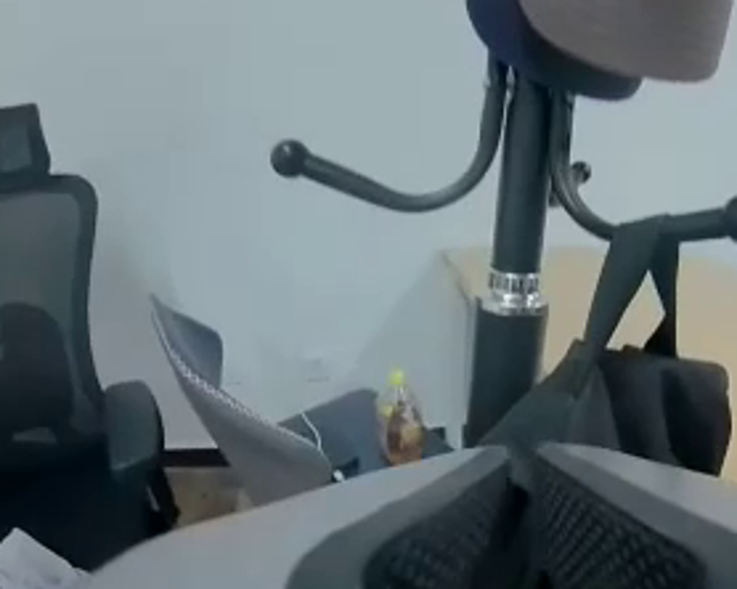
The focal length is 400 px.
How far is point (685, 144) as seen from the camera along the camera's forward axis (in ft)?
3.575

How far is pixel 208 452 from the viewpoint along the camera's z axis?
139.3 cm

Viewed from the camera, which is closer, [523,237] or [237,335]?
[523,237]

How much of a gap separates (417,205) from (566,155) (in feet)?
0.291

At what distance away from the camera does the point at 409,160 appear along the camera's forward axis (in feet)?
3.575

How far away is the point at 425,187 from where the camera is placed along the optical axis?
3.675ft

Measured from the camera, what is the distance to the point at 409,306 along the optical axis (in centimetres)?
125.9

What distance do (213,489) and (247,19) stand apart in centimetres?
138.6

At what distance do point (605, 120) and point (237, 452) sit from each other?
1314mm

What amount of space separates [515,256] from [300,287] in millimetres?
1043

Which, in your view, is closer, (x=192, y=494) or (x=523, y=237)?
(x=523, y=237)

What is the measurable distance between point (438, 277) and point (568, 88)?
1.067m

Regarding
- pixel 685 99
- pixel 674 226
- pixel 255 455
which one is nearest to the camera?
pixel 674 226

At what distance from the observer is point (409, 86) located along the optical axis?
1011 mm

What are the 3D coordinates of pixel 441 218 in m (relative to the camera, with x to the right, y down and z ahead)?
(0.207, -0.222, 1.155)

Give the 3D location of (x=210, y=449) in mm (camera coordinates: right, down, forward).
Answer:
(-549, 522, 1393)

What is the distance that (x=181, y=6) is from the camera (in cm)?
91.2

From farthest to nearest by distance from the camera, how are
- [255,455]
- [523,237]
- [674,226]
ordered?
[255,455]
[523,237]
[674,226]

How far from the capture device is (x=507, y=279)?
0.744 ft

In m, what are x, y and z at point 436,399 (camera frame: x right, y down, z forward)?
(0.224, 0.373, 1.403)

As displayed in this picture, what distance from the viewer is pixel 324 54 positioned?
3.205 ft

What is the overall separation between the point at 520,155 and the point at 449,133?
37.48 inches
